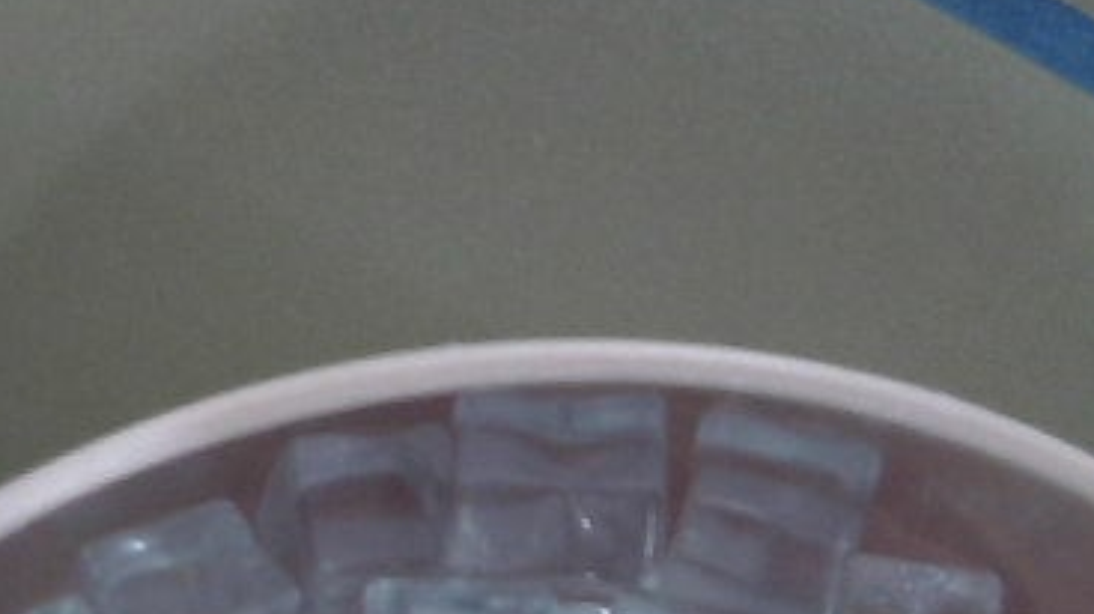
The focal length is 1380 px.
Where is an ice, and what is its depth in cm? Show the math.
Position in the image: (555, 472)
Opposite edges: (457, 482), (663, 491)
Size in pixels = √((663 − 457)² + (491 − 482)²) = 206 px
Real size ≈ 2.4 cm
Depth = focal length × real size ÷ size in pixels = 1380 × 2.4 ÷ 206 = 16.1 cm
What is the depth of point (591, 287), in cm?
21.5
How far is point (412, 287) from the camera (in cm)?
21.4
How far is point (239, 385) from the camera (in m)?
0.21
